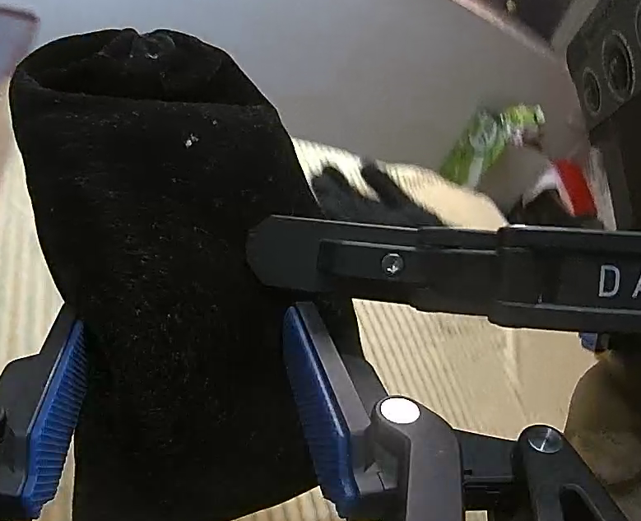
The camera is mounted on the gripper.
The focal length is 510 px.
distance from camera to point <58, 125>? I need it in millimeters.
119mm
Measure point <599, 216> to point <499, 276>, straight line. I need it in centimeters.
139.2cm
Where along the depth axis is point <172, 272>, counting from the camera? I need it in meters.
0.114m
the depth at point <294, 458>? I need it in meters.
0.127m
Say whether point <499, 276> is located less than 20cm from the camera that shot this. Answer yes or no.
Yes
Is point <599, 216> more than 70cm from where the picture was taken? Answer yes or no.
Yes
